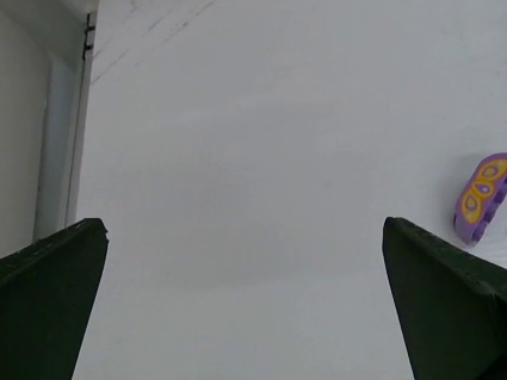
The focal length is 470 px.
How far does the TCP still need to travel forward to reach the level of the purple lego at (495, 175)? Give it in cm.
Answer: 11.4
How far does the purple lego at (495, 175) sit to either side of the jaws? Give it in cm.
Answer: right 16.5
